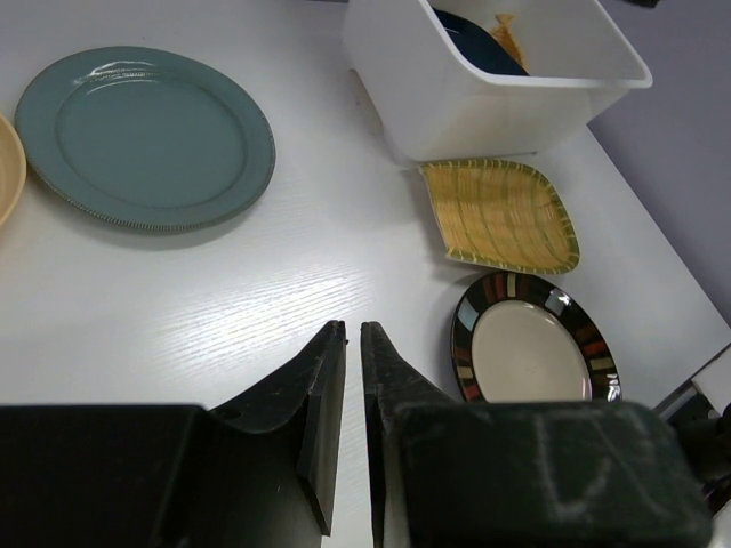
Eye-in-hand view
The z-distance from the camera to the spot at (668, 204) is 72.8cm.
The camera sees the spot at (358, 187) at a depth of 50.9cm.
For the spot at (165, 413) versus the spot at (628, 63), closer to the camera is the spot at (165, 413).
Given the spot at (316, 283) and the spot at (39, 381), the farther one from the lens is the spot at (316, 283).
Measured from the camera, the spot at (235, 129) is 46.3cm away.
